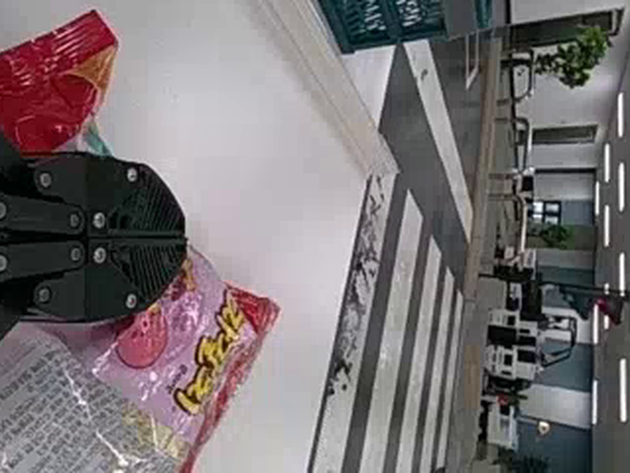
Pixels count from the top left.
The camera is separated from the spot at pixel <445, 148> by 15 feet.
Measured from the camera, the closer of the spot at pixel <583, 316> and the spot at pixel <363, 188> is the spot at pixel <363, 188>.
The spot at pixel <144, 107> has a depth from the camera of 1 foot.
The actual distance between the spot at pixel <386, 229> and the spot at pixel <503, 56> is close to 24 feet.
